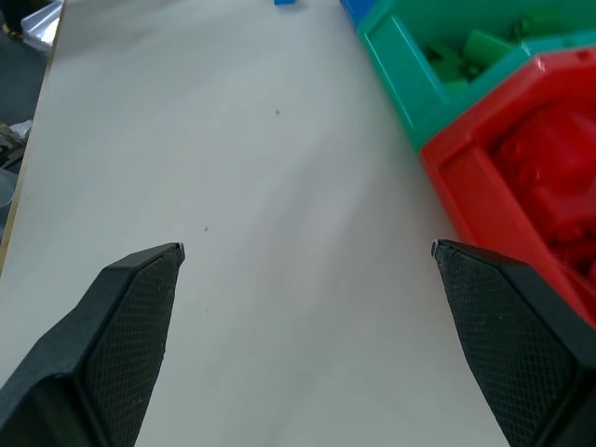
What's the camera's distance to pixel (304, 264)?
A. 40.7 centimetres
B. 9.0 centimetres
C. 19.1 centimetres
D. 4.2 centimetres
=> C.
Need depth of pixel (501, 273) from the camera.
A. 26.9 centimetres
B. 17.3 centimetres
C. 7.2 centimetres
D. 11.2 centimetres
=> C.
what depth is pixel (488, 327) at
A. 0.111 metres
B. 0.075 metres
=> B.
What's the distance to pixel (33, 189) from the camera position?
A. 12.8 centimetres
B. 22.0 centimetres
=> B.
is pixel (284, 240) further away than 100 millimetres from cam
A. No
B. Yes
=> B.
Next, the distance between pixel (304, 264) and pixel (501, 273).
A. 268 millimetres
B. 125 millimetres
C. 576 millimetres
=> B.
